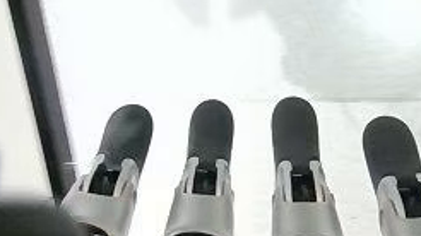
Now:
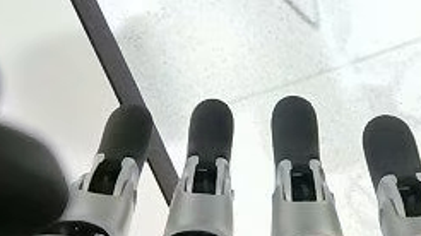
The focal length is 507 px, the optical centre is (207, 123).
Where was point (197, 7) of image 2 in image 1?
[127, 16]
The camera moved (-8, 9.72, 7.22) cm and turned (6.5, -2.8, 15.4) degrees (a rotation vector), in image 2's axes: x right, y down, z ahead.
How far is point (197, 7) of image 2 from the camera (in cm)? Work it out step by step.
Match in image 1: (127, 16)
Lens distortion: small
Without the rotation = (127, 16) rotated by (-6.5, 2.8, -15.4) degrees = (136, 96)
Shift in y = 96 - 7 = 89 px
Pixels from centre = 96 - 123 = -27 px
Depth = (focal length × move down - pixels from centre × move ahead) / shift = (507 × 9.72 - (-27) × 7.22) / 89 = (4928.04 - (-194.94)) / 89 = 5122.98 / 89 = 57.6 cm
